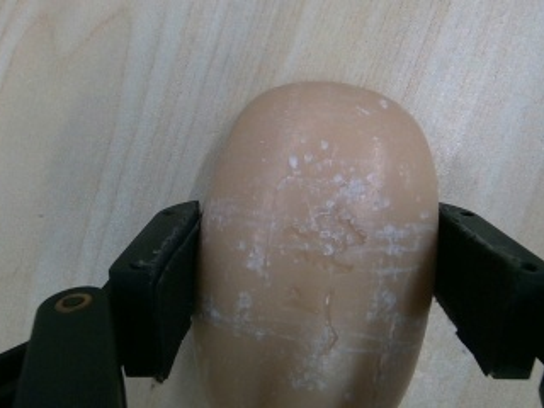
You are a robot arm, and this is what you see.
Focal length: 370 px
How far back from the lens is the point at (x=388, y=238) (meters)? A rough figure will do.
Looking through the camera, the point at (x=388, y=238) is about 0.07 meters away.
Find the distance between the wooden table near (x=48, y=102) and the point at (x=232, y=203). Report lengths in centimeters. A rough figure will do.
Taking depth into account, the wooden table near (x=48, y=102) and the point at (x=232, y=203) are 7 centimeters apart.
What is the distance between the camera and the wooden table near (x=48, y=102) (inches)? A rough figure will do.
In camera coordinates, the wooden table near (x=48, y=102) has a depth of 4 inches.
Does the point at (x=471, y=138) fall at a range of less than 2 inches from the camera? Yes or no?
no
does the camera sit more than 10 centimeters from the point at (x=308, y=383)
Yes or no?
no
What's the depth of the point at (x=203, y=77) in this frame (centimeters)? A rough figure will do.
Measured from the camera, the point at (x=203, y=77) is 11 centimeters away.
